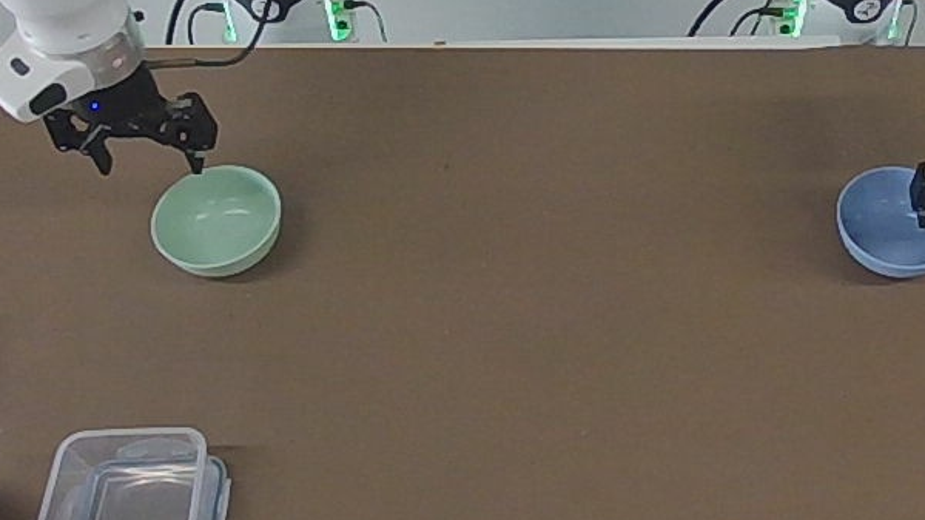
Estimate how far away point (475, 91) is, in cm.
120.3
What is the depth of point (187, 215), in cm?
105.0
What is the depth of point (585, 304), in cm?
101.9
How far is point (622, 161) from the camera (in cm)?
113.9
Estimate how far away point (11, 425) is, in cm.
92.7
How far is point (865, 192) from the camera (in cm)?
107.4
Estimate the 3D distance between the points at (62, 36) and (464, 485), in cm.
52.3
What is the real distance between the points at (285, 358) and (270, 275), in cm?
10.8
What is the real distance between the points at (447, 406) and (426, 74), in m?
0.46
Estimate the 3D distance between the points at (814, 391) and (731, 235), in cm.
20.5
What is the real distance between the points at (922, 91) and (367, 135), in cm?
70.2
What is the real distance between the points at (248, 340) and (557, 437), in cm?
34.0
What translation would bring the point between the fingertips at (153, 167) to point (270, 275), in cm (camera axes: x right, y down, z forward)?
10.2, 11.4, 5.9
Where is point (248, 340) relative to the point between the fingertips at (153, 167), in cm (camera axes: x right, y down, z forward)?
9.4, 18.0, 1.3
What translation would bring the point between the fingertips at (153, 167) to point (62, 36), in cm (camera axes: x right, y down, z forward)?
2.2, -9.1, -21.8
